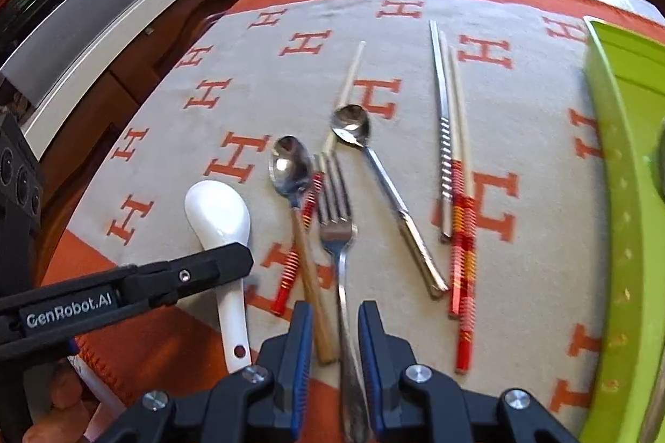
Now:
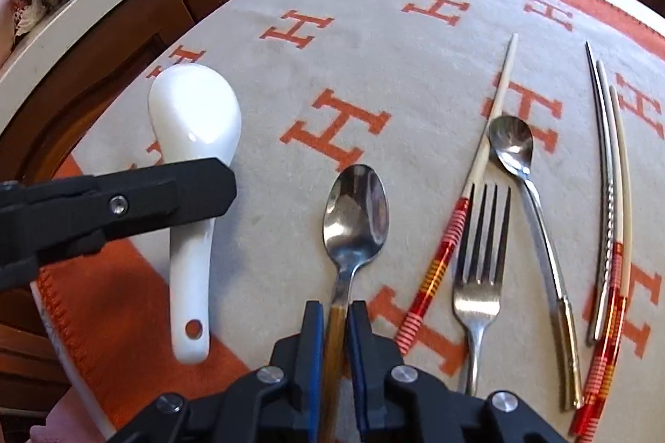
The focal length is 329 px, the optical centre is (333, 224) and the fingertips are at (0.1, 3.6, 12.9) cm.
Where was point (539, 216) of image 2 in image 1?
[378, 165]
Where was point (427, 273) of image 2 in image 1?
[299, 225]
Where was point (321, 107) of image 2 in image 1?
[226, 145]
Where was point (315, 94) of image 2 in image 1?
[222, 137]
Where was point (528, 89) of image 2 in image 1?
[370, 80]
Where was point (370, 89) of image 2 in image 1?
[257, 123]
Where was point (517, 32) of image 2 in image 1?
[365, 39]
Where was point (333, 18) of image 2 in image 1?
[231, 78]
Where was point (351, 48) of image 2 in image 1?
[244, 97]
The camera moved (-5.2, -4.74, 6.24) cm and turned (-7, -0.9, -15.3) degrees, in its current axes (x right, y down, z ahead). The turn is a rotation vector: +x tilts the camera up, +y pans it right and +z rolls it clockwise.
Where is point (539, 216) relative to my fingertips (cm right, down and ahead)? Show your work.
Same point in image 1: (378, 165)
Lens distortion: too large to triangulate
Depth by eye ≈ 12.9 cm
Right of the camera ≈ 9.4 cm
Down from the camera ≈ -0.4 cm
Offset = (right, down, depth) - fingertips = (9.4, -0.4, 12.9) - (0.1, 3.6, 12.9) = (9.3, -4.0, 0.0) cm
Is that point where the fingertips would close? no
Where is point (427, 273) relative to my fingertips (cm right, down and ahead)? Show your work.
Same point in image 1: (299, 225)
Lens distortion: small
Corrected for the turn = (299, 225) rotated by (7, 0.9, 15.3) degrees = (310, 177)
Disparity in x = 310 - 427 = -117 px
Pixels from centre = 310 - 333 = -23 px
Depth = (focal length * move right - pixels from centre * move ahead) / disparity = (329 * (-5.2) - (-23) * 6.24) / (-117) = (-1710.8 - (-143.52)) / (-117) = -1567.28 / (-117) = 13.4 cm
Right of the camera ≈ 4.0 cm
Down from the camera ≈ 2.1 cm
Offset = (right, down, depth) - fingertips = (4.0, 2.1, 13.4) - (0.1, 3.6, 12.9) = (3.9, -1.5, 0.5) cm
Is that point where the fingertips would close? maybe
